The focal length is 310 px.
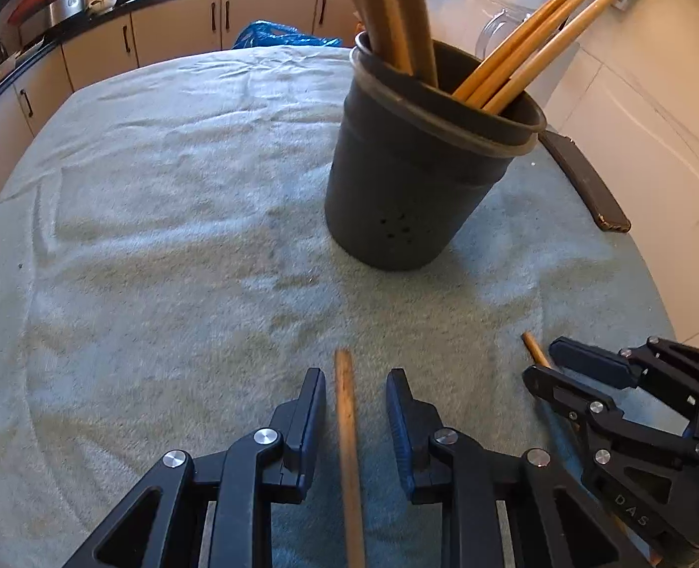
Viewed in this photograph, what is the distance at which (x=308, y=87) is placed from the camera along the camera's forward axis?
0.253 metres

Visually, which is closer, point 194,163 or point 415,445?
point 415,445

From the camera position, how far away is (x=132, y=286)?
131 mm

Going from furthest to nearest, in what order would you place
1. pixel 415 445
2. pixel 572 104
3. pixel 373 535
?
pixel 572 104
pixel 373 535
pixel 415 445

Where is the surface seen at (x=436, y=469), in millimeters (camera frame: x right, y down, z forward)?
(23, 49, 68)

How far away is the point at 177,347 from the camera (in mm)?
122

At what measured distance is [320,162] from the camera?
7.68 inches

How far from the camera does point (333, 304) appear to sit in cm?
14.6

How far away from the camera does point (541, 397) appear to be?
13.1cm

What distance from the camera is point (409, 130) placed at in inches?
3.53

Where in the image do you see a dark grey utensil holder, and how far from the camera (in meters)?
(409, 177), 0.107 meters

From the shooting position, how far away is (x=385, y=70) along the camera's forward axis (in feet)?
0.257

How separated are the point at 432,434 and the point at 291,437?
4.0cm

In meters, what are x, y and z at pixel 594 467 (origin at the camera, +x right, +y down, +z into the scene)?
(0.094, 0.069, 0.072)

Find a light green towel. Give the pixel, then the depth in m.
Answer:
(160, 266), 0.140 m

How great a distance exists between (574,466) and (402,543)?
0.114 metres

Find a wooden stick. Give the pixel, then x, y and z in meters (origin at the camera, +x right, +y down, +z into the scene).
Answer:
[347,465], at (-0.001, 0.073, 0.108)

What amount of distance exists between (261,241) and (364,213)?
58 mm

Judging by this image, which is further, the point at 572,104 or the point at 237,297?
the point at 572,104

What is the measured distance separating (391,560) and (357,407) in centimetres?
7.5
